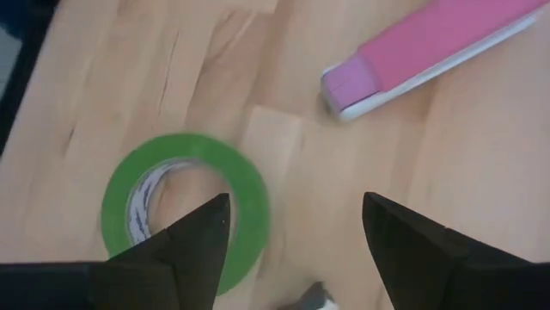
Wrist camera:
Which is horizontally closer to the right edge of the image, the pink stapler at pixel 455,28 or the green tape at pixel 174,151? The pink stapler.
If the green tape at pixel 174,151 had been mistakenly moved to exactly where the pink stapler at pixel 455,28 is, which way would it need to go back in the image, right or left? Left.
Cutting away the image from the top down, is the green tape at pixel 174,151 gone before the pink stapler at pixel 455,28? No.
